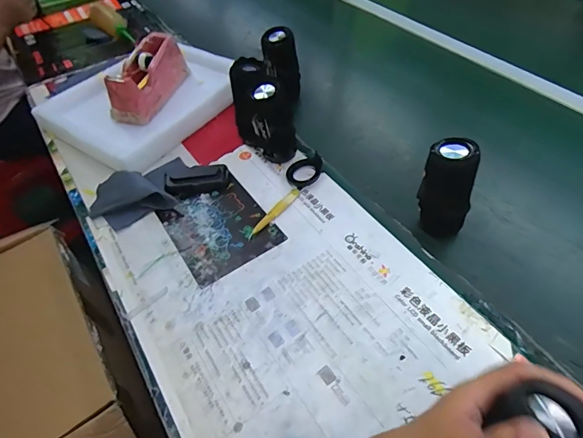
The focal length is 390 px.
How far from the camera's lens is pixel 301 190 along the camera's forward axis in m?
0.657

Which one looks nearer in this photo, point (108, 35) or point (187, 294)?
point (187, 294)

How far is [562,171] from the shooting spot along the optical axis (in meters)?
0.835

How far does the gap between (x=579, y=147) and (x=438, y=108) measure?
0.987ft

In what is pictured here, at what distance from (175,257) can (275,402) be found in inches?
10.10

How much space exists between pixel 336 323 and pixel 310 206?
203 millimetres

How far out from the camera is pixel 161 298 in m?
0.553

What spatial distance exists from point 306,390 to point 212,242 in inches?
10.21

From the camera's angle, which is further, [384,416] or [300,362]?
[300,362]

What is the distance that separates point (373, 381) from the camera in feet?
1.499

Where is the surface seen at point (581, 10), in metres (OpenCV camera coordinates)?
(0.994, -0.713, 1.287)

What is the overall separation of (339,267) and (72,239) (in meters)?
0.490

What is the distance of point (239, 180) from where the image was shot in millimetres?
682

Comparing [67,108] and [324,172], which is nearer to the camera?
[324,172]

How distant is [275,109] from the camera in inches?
24.74

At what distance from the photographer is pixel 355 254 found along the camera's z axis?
1.870ft

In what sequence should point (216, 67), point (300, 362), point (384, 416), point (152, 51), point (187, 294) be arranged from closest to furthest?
1. point (384, 416)
2. point (300, 362)
3. point (187, 294)
4. point (152, 51)
5. point (216, 67)

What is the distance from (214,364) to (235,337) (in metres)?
0.040

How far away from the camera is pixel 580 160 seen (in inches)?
31.94

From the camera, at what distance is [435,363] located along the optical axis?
1.524 feet

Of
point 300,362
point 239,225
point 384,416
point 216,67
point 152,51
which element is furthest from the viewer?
point 216,67

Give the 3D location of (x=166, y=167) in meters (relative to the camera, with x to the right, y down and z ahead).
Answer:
(-0.224, -0.092, 0.708)

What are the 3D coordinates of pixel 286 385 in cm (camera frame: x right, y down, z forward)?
(-0.5, 19.3, 46.3)
